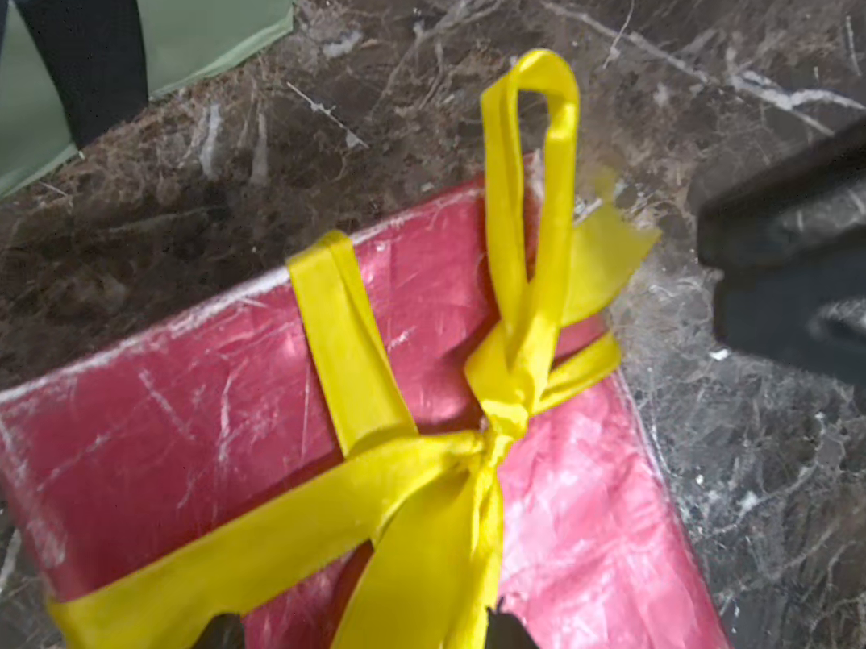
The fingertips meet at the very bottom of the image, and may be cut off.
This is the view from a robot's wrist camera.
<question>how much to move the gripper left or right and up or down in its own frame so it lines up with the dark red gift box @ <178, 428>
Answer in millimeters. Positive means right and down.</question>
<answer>(-36, -26)</answer>
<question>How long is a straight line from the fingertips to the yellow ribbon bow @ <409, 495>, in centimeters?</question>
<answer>2.8</answer>
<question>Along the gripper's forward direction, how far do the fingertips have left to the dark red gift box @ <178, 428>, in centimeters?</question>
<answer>2.4</answer>
